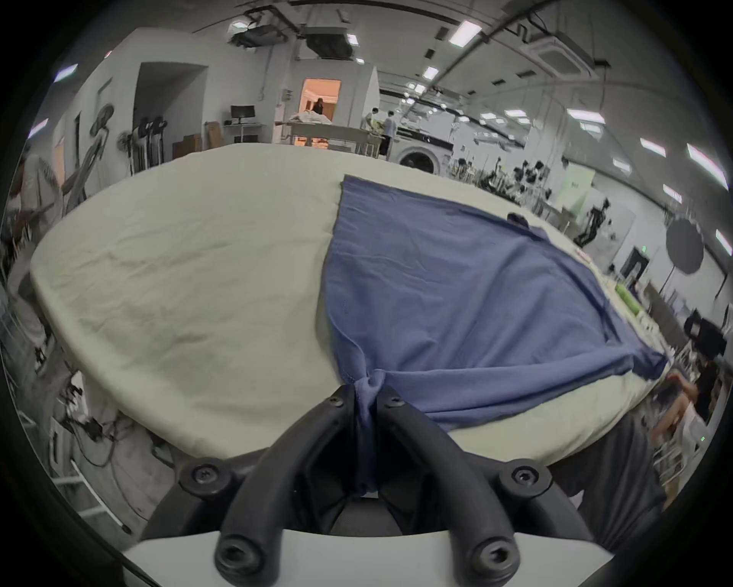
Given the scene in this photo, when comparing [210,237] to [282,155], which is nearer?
[210,237]

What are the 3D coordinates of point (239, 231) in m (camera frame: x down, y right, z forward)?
(-0.065, -0.132, 0.194)

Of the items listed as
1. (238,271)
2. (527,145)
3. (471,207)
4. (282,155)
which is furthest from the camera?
(527,145)

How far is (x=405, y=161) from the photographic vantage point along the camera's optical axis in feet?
6.081

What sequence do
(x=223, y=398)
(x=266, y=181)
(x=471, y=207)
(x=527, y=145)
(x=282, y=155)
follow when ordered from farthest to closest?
(x=527, y=145), (x=282, y=155), (x=471, y=207), (x=266, y=181), (x=223, y=398)

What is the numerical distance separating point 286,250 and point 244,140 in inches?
250.49

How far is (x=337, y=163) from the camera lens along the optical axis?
59.6cm

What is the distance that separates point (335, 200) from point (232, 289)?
229 millimetres

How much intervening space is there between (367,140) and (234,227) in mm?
2073

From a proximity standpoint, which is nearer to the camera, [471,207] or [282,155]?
[471,207]

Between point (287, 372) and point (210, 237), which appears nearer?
point (287, 372)

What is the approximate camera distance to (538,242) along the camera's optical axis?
1.385 ft

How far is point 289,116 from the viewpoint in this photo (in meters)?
4.875

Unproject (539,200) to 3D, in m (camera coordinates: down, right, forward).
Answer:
(-2.220, 4.096, 3.768)

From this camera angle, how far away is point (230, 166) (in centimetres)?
41.2

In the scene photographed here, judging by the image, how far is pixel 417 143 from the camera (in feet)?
5.538

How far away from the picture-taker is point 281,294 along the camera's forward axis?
14.6cm

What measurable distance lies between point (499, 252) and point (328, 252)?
0.266m

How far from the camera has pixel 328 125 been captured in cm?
155.9

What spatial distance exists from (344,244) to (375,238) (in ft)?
0.145

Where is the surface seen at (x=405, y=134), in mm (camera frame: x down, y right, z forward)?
(-1490, 356, 1652)

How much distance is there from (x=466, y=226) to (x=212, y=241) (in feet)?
1.243

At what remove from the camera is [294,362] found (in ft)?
0.379
